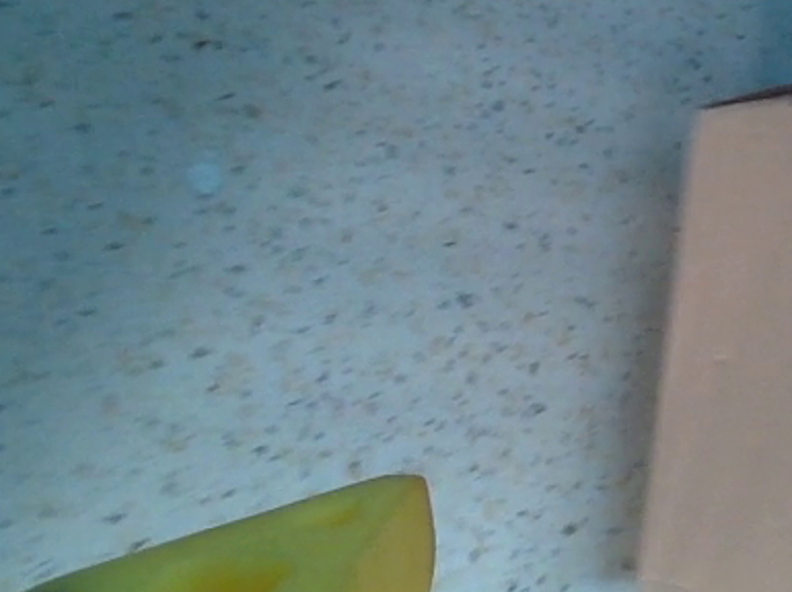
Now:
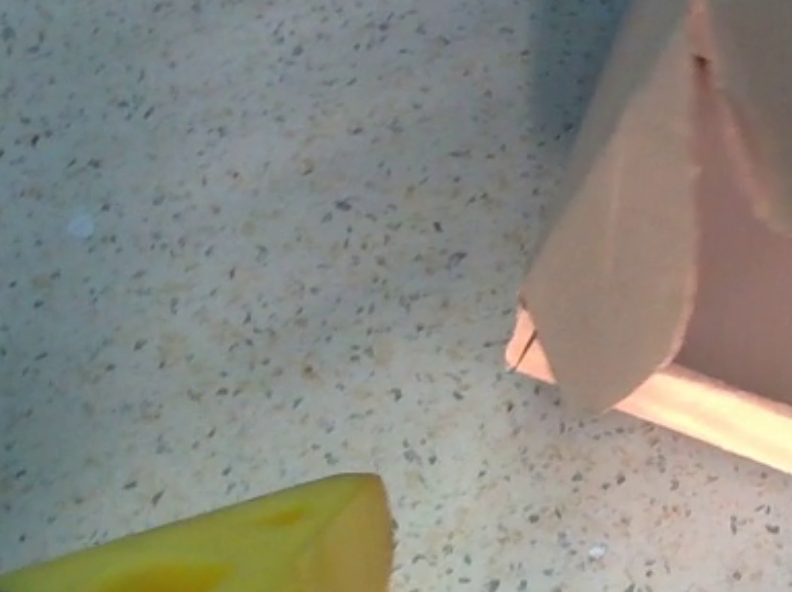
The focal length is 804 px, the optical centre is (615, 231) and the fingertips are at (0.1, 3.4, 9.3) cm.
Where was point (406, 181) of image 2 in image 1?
[528, 306]
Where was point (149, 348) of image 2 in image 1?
[208, 362]
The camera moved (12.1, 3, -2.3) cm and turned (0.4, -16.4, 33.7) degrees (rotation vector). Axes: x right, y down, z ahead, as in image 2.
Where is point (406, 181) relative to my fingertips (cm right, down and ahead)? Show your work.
In image 1: (528, 306)
Lens distortion: small
With the camera's turn undone = (528, 306) rotated by (-0.4, 16.4, -33.7) degrees = (806, 282)
Shift in x = 806 - 406 = 400 px
Pixels from centre = 806 - 615 = 191 px
Depth = (focal length × move right - pixels from centre × move ahead) / shift = (804 × 12.1 - 191 × (-2.3)) / 400 = (9728.4 - (-439.3)) / 400 = 10167.7 / 400 = 25.4 cm
Right of the camera = (x - centre x) × depth / focal length = (406 - 615) × 25.4 / 804 = -6.6 cm
Down from the camera = (y - centre y) × depth / focal length = (181 - 231) × 25.4 / 804 = -1.6 cm
Offset = (right, down, depth) - fingertips = (-6.6, -1.6, 25.4) - (0.1, 3.4, 9.3) = (-6.7, -5.0, 16.1) cm
If I closed now, would that point be between the fingertips? no
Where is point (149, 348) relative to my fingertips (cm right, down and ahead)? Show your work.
In image 1: (208, 362)
Lens distortion: small
With the camera's turn undone = (208, 362) rotated by (-0.4, 16.4, -33.7) degrees = (582, 483)
Shift in x = 582 - 149 = 433 px
Pixels from centre = 582 - 615 = -33 px
Depth = (focal length × move right - pixels from centre × move ahead) / shift = (804 × 12.1 - (-33) × (-2.3)) / 433 = (9728.4 - 75.9) / 433 = 9652.5 / 433 = 22.3 cm
Right of the camera ≈ -13.1 cm
Down from the camera ≈ 3.3 cm
Offset = (right, down, depth) - fingertips = (-13.1, 3.3, 22.3) - (0.1, 3.4, 9.3) = (-13.2, -0.1, 13.0) cm
If I closed now, would that point be between the fingertips? no
